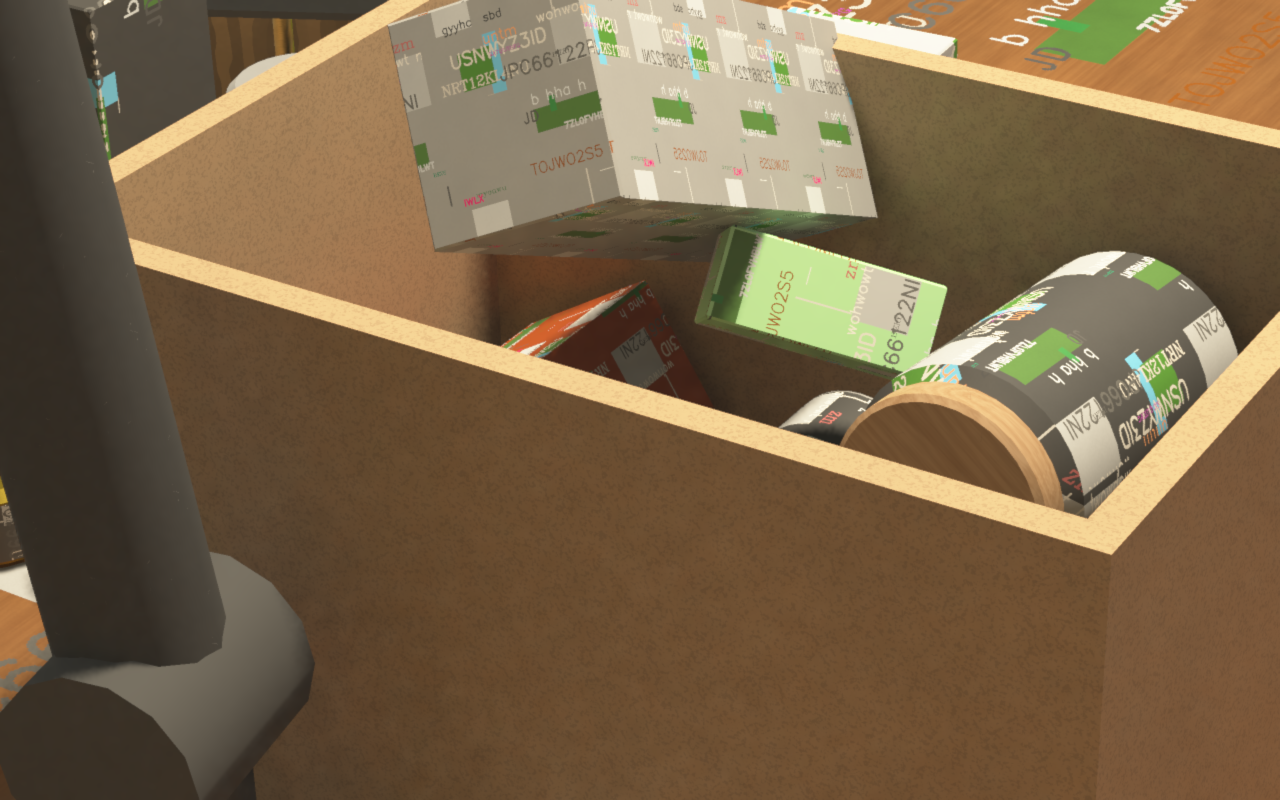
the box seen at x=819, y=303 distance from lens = 99.1 cm
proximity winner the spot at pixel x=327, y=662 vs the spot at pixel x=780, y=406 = The spot at pixel x=327, y=662
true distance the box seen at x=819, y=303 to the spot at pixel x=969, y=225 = 10.1 cm
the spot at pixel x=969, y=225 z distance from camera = 106.8 cm
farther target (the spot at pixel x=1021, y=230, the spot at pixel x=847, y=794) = The spot at pixel x=1021, y=230
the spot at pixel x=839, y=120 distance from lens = 105.8 cm
